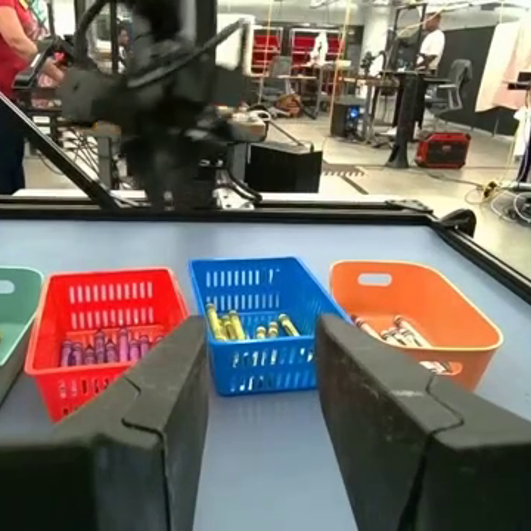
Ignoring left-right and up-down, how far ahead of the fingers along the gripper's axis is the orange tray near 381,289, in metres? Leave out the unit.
0.340
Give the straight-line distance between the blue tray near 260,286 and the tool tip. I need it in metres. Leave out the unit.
0.372
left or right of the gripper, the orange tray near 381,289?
right
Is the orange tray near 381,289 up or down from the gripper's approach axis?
down
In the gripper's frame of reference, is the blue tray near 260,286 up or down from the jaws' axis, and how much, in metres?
down: 0.132
